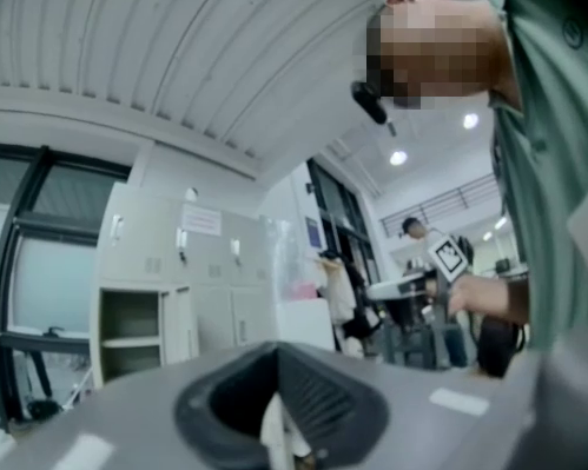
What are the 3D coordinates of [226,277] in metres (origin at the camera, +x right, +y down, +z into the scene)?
(-0.335, 0.210, 0.833)

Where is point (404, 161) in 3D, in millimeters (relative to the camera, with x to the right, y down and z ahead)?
(3831, -2572, 5615)

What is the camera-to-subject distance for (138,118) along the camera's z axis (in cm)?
105.2

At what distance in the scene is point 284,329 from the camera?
94.6 cm

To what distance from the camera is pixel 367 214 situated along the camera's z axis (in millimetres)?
5835

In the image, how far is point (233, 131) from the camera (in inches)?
63.12

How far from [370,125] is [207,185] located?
4.780 meters

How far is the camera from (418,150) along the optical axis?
5.141 meters

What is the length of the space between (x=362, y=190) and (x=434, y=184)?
2.500m

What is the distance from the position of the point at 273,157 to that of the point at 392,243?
5.639 metres

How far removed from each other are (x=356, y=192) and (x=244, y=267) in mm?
5910

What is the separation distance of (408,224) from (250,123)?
1958mm

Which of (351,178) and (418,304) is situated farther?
(351,178)

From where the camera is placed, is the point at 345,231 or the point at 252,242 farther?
the point at 345,231

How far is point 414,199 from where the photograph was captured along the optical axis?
569.9cm

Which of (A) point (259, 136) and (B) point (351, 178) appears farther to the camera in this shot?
(B) point (351, 178)

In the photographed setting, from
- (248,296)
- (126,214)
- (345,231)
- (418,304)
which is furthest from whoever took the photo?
(345,231)

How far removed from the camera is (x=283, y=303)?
100.0cm

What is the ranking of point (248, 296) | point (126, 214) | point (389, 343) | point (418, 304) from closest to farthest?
point (418, 304)
point (126, 214)
point (248, 296)
point (389, 343)

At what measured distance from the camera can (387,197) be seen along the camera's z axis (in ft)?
20.872

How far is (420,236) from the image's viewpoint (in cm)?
181.8

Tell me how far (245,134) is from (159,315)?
5.762 feet

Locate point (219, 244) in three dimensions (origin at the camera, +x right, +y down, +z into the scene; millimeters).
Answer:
(-384, 45, 876)
